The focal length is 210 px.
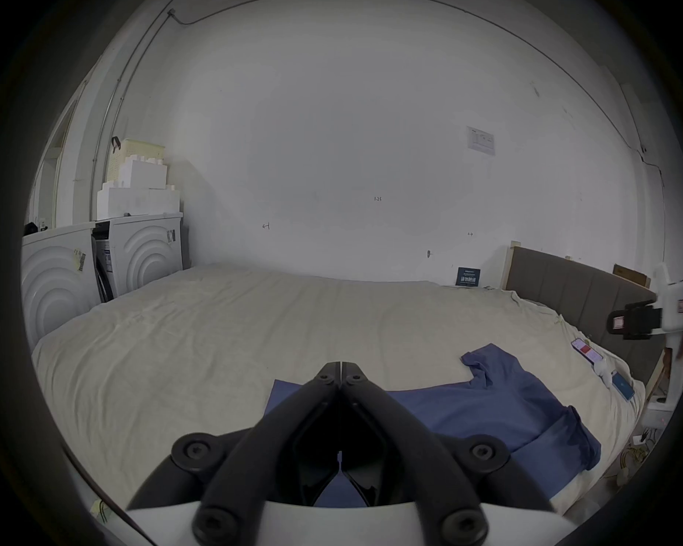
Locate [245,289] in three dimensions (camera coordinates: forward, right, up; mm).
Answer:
(843, -414, -69)

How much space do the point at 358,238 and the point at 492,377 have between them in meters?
0.95

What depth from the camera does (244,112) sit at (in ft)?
3.28

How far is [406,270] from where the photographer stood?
1203 millimetres

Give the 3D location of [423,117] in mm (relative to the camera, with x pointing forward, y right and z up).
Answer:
(971, 497, 941)

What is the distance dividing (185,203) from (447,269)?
1.83 metres

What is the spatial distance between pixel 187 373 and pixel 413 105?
1577 millimetres

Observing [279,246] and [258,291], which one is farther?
[279,246]

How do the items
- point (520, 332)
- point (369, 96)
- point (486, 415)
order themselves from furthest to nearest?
point (369, 96) → point (520, 332) → point (486, 415)

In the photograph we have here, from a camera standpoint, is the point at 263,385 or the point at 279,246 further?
the point at 279,246

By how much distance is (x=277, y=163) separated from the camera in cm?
109.1

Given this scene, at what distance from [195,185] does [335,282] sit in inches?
46.21

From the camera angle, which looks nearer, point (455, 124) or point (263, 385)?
point (263, 385)

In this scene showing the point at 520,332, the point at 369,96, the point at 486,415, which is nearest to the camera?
the point at 486,415

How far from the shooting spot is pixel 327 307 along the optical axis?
746 mm

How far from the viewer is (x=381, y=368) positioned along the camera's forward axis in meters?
0.44

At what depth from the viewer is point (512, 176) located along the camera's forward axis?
1.01 m

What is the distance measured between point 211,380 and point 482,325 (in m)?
0.85

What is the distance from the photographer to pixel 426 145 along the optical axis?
3.344 ft

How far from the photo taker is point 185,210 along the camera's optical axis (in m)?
1.18

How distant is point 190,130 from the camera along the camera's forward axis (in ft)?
3.36

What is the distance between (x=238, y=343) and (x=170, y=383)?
20.4cm

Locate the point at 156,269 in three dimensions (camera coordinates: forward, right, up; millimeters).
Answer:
(883, -1055, 20)
